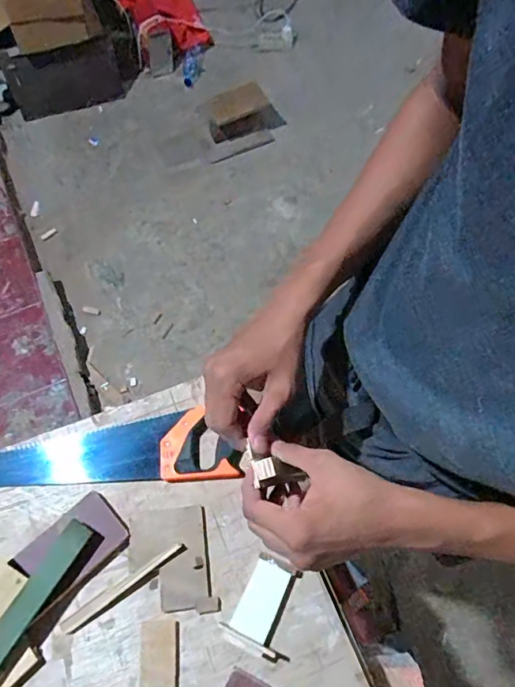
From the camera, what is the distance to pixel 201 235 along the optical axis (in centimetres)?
181.8

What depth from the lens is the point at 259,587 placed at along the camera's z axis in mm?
629

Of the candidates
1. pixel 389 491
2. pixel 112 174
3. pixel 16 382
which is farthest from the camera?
pixel 112 174

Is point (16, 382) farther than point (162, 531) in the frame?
Yes

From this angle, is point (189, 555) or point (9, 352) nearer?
point (189, 555)

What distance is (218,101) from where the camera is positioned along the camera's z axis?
1920 mm

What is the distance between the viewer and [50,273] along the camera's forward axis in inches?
64.38

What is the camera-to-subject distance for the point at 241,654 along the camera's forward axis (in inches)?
23.22

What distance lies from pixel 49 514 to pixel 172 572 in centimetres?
21.5

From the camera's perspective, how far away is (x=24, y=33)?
67.50 inches

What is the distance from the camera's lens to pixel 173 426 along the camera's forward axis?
0.719 metres

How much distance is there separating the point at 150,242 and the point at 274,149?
27.30 inches

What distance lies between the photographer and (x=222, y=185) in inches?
75.19

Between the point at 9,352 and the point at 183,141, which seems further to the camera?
the point at 183,141

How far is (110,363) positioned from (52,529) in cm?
92.1

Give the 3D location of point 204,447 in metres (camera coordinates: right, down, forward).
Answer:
(-0.092, 0.177, 0.736)

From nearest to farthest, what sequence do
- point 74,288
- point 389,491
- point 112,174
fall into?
1. point 389,491
2. point 74,288
3. point 112,174

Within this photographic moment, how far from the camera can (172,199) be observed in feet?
6.178

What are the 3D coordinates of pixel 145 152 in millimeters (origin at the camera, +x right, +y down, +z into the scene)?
(-493, -798, 2010)

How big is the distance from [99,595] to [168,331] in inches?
42.21

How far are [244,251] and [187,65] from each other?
3.171 feet

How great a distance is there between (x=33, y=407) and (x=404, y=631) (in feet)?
4.254

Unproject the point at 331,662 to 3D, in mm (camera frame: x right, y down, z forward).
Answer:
(99, 441, 595)
